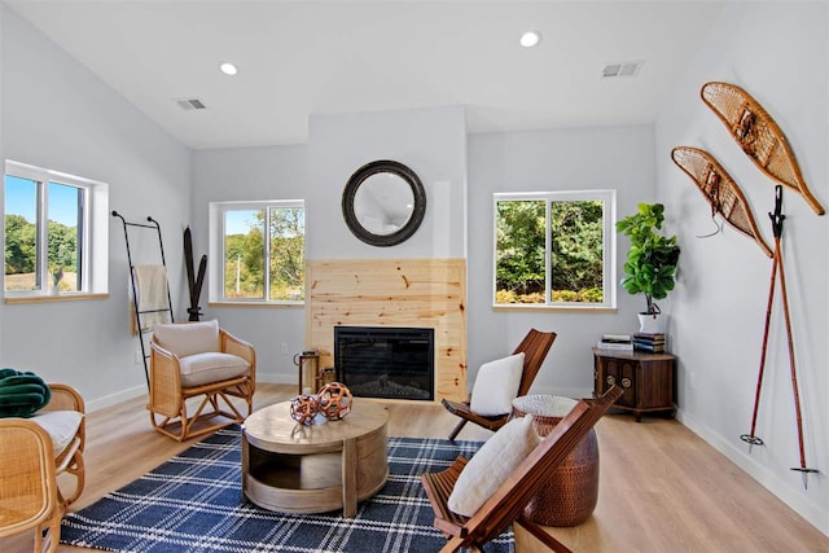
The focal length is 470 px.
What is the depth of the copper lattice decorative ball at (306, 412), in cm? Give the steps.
Edge pixels: (304, 394), (304, 425)
Actual size ≈ 16.1 cm
Apparent size = 425 - 394 = 31 px
Distance from the camera = focal length * actual size / apparent size = 470 * 16.1 / 31 = 244.1 cm
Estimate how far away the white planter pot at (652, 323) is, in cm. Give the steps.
Edge pixels: (638, 321), (665, 321)
Actual size ≈ 22.6 cm
Apparent size = 665 - 638 = 27 px
Distance from the camera = focal length * actual size / apparent size = 470 * 22.6 / 27 = 393.4 cm
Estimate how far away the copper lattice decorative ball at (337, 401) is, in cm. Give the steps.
Edge pixels: (334, 381), (334, 420)
Actual size ≈ 20.9 cm
Apparent size = 420 - 381 = 39 px
Distance from the camera = focal length * actual size / apparent size = 470 * 20.9 / 39 = 251.9 cm
